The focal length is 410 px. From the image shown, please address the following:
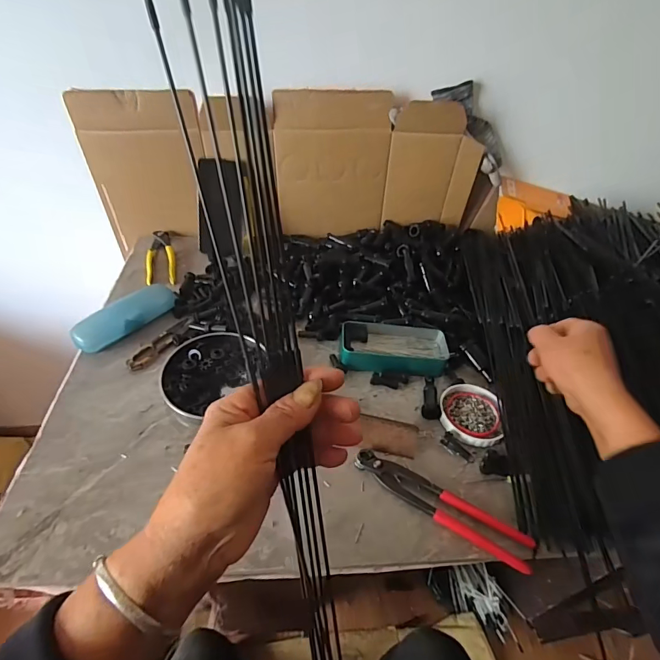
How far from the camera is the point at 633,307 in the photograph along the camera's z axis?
57.4cm

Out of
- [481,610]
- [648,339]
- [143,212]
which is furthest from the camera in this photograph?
[481,610]

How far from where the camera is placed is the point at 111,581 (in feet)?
0.672

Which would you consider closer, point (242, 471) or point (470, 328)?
point (242, 471)

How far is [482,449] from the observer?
1.674 ft

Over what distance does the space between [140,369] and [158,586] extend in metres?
0.394

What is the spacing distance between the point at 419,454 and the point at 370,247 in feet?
1.344

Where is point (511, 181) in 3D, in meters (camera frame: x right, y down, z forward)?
(0.354, -0.290, 0.805)

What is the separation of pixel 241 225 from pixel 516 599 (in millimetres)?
1058

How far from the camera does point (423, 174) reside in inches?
30.53

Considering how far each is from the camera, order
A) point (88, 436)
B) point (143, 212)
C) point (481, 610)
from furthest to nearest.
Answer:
point (481, 610), point (143, 212), point (88, 436)

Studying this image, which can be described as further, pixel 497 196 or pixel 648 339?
pixel 497 196

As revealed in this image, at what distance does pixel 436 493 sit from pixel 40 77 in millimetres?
1854

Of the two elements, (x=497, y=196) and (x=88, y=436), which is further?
(x=497, y=196)

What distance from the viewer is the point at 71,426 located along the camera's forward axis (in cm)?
48.3

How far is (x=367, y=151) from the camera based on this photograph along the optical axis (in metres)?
0.740

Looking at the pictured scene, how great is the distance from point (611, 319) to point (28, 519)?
29.02 inches

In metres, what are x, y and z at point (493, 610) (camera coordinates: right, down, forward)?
(0.409, 0.700, 1.031)

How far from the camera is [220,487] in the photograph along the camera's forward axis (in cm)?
21.3

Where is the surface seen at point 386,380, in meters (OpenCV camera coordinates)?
(0.080, 0.071, 0.580)

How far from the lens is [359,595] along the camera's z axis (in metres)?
1.099

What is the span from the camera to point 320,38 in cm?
100.6

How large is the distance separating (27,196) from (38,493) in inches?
59.26
